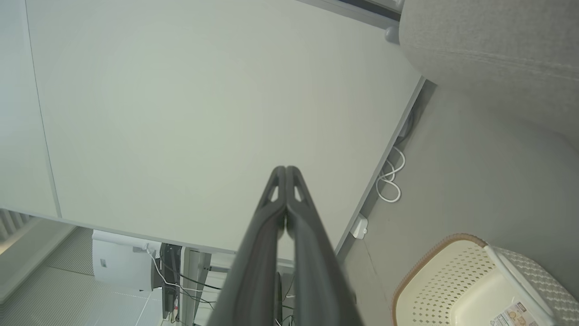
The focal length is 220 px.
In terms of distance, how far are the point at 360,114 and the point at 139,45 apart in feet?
2.240

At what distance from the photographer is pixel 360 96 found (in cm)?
69.4

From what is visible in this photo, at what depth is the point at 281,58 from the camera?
63.4 cm

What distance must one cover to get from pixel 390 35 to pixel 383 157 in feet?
1.292

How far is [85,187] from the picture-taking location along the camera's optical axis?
801 millimetres

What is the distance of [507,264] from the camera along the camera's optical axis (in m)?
0.297

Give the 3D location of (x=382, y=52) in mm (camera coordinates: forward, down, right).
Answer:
(638, -317, 275)

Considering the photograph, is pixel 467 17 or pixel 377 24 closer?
pixel 467 17

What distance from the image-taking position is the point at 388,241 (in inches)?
30.95

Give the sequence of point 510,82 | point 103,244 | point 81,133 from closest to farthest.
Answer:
1. point 510,82
2. point 81,133
3. point 103,244

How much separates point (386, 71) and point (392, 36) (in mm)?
93

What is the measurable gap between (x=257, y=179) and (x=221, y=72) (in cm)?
37.5

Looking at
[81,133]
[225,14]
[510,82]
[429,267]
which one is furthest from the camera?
[81,133]

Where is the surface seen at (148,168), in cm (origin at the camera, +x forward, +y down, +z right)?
(77.5, 2.5, -49.5)

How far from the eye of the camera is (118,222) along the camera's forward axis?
0.884 m

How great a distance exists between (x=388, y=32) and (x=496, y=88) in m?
0.496

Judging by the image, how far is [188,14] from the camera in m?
0.573

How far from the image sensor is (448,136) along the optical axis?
0.622 m

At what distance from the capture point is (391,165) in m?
0.859

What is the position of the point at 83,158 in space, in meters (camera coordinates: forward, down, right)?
(0.745, -0.010, -0.717)

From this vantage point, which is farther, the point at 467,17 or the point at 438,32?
the point at 438,32

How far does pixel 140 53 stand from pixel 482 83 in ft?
2.513

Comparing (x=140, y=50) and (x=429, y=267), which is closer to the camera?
(x=429, y=267)
